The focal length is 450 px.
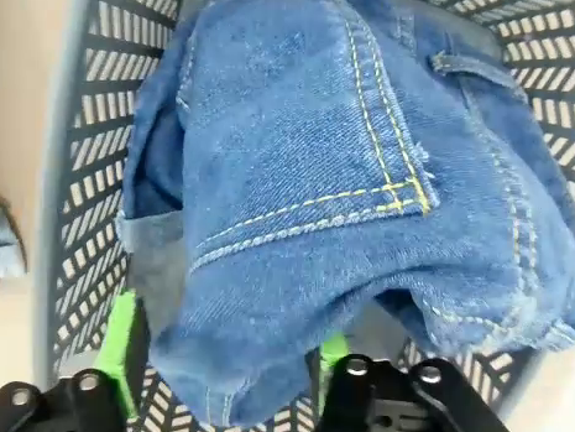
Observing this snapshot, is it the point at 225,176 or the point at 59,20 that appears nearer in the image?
the point at 225,176

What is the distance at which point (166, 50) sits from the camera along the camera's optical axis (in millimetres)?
210

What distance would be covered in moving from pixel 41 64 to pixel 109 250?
13.1 cm

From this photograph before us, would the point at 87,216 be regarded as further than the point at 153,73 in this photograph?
No

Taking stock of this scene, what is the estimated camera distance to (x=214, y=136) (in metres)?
0.15

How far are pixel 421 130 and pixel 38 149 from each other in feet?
0.80

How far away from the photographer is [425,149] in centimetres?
12.6

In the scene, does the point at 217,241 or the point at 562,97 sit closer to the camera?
the point at 217,241

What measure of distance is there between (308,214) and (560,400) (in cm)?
39.2

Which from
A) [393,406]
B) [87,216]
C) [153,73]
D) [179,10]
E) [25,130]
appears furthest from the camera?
[25,130]

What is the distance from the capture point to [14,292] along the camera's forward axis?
0.966 ft

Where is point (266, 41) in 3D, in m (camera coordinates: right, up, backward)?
(-0.007, 0.062, -0.152)

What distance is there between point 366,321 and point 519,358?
0.13m

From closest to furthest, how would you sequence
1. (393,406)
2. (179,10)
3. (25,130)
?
(393,406) < (179,10) < (25,130)

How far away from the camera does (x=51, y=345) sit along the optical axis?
0.17m

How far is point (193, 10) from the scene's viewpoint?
0.776ft

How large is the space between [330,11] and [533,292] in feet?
0.39

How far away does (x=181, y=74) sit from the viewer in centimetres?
20.3

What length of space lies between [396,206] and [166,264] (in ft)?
0.67

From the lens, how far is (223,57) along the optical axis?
0.516ft

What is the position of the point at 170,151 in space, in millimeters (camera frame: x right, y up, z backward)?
(-59, 32, -220)

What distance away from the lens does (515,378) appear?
0.19m

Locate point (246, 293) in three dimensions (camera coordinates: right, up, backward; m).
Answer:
(-0.011, -0.022, -0.125)
